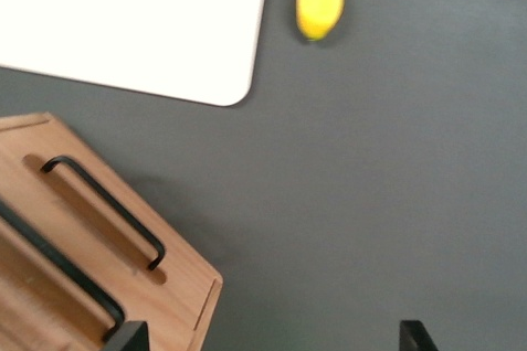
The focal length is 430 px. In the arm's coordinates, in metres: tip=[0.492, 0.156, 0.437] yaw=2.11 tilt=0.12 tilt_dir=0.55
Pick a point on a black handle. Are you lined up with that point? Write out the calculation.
Black handle: pixel (62, 159)
Where the gripper would land: (290, 141)
Gap right in the picture ~ -0.253 m
Gap up in the picture ~ 0.006 m, after correcting for the viewing angle (in raw pixels, the point is below the landing spot)
Picture right, in the arm's axes = (cos(yaw), sin(yaw)) = (cos(2.11), sin(2.11)) = (-0.513, 0.858)
Picture up, in the arm's axes = (-sin(yaw), cos(yaw)) = (-0.858, -0.513)
Move = gap right * picture right + gap up * picture up = -0.253 * (-0.513, 0.858) + 0.006 * (-0.858, -0.513) = (0.125, -0.220) m
Goal = tip + move = (0.492, 0.156) + (0.125, -0.220) = (0.617, -0.064) m
Length of the move = sqrt(0.125**2 + (-0.220)**2) = 0.253 m
Lined up (within 0.02 m)? 0.253 >= 0.02, so no
